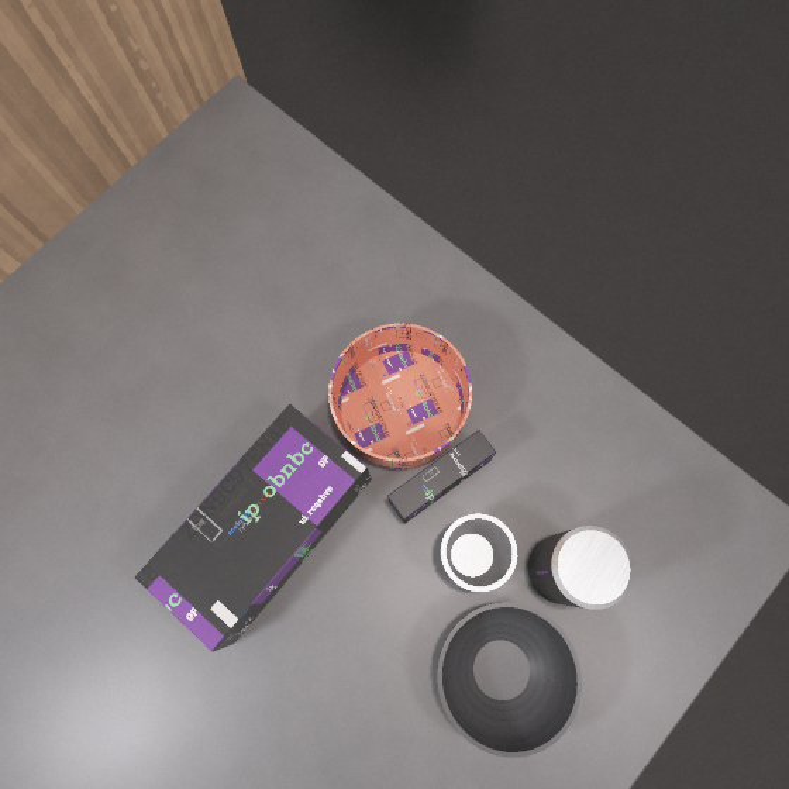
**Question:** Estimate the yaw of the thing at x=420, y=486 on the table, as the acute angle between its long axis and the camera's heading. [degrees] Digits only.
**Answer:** 59

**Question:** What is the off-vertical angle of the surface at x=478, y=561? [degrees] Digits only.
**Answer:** 90

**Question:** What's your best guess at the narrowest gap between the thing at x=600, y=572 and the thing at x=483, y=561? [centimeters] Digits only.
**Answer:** 2.1

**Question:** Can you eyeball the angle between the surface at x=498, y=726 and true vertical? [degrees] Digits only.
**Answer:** 43

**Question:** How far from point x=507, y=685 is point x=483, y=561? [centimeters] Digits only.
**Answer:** 11.4

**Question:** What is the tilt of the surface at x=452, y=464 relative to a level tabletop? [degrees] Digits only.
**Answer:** 0

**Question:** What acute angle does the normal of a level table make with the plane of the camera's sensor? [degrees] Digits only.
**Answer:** 74

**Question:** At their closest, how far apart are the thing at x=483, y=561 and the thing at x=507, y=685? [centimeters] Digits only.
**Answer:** 1.2

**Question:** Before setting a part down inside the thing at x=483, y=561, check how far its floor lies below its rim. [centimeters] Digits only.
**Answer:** 6.9

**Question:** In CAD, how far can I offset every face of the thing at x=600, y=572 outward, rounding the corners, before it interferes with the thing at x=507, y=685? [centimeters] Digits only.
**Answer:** 1.6

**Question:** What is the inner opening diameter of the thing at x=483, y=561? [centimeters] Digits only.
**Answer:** 5.9

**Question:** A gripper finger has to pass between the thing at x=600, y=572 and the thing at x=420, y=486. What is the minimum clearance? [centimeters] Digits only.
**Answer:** 9.2

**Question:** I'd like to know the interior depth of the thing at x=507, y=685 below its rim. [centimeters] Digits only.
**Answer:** 5.1

